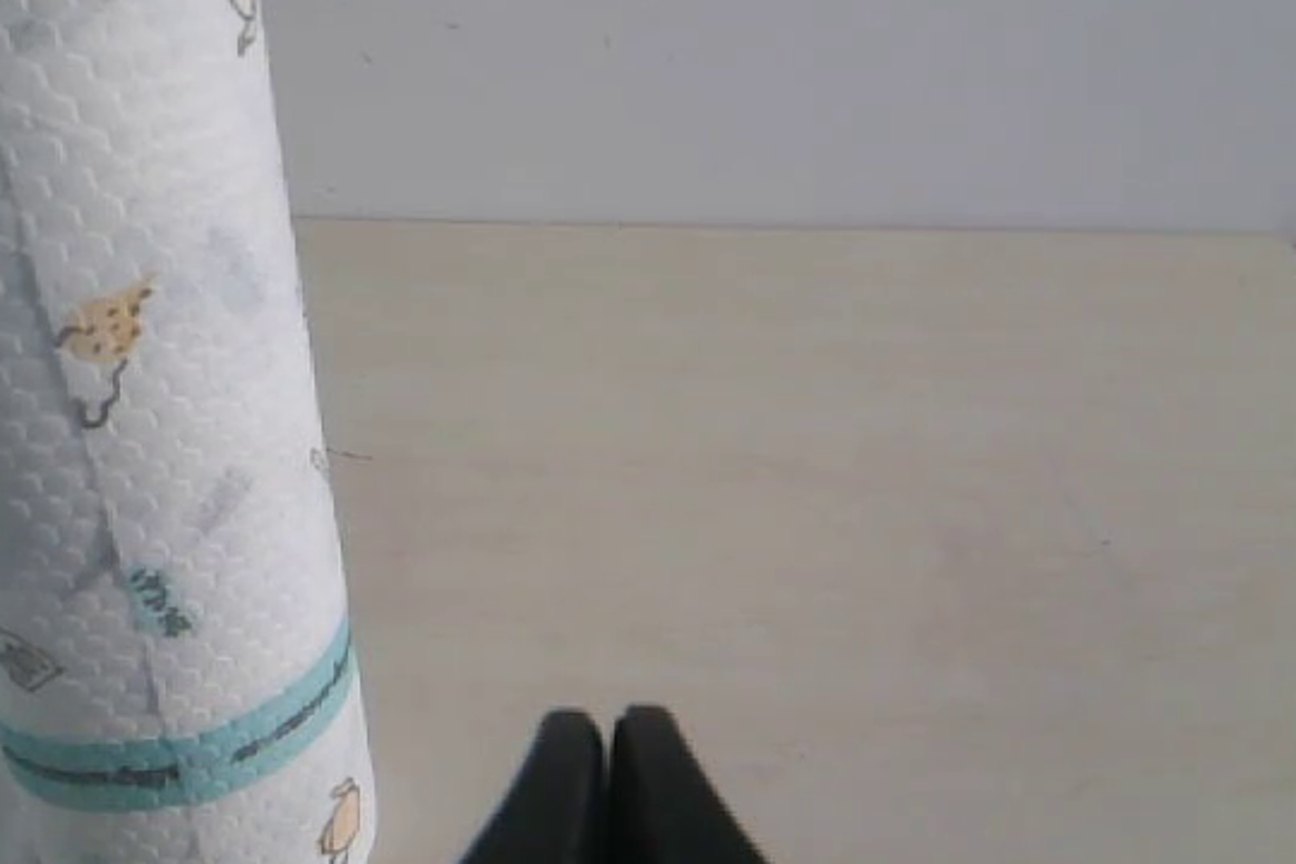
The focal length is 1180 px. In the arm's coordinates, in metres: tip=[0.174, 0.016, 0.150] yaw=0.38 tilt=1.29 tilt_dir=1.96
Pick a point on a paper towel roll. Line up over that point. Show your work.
Paper towel roll: at (130, 478)
Spot straight below the gripper: below the image
Error right in the image: about -0.088 m
Error up in the image: about 0.095 m
Image right, in the arm's axes = (cos(yaw), sin(yaw)) = (cos(0.38), sin(0.38)) = (0.929, 0.371)
Image up, in the arm's axes = (-sin(yaw), cos(yaw)) = (-0.371, 0.929)
Move = error right * image right + error up * image up = -0.088 * (0.929, 0.371) + 0.095 * (-0.371, 0.929) = (-0.117, 0.056) m
Goal = tip + move = (0.174, 0.016) + (-0.117, 0.056) = (0.057, 0.072) m
Length of the move = sqrt((-0.117)^2 + 0.056^2) = 0.130 m
Lined up already (within 0.02 m)? 0.130 >= 0.02, so no
